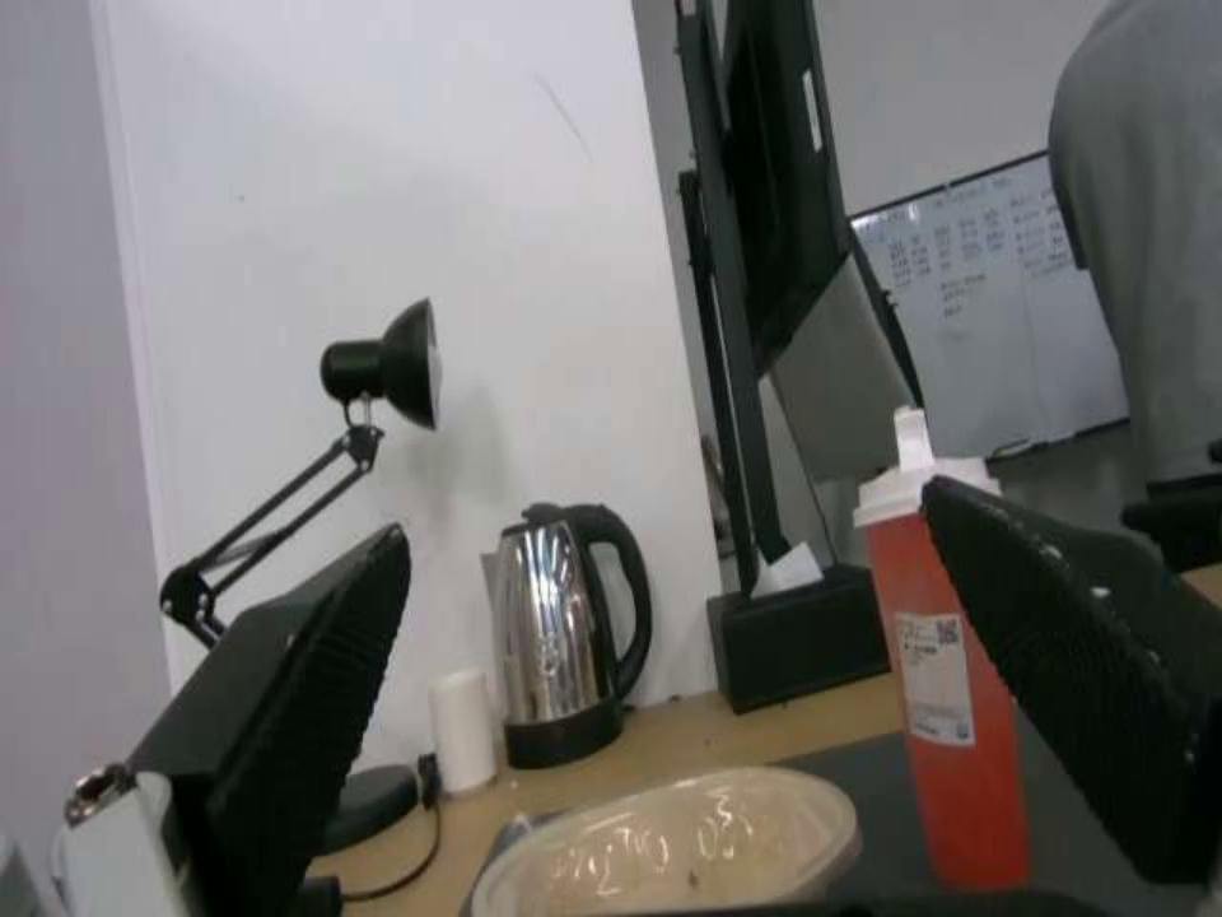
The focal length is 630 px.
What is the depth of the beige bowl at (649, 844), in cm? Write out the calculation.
Actual size: about 21.0 cm
Opposite edges: (497, 857), (857, 827)
Size in the image = sqrt((857 - 497)^2 + (857 - 827)^2) = 361 px
Distance = focal length * actual size / size in the image = 630 * 21.0 / 361 = 36.6 cm
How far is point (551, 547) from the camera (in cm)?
78.2
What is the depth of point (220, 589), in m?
0.718
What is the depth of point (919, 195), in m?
2.792
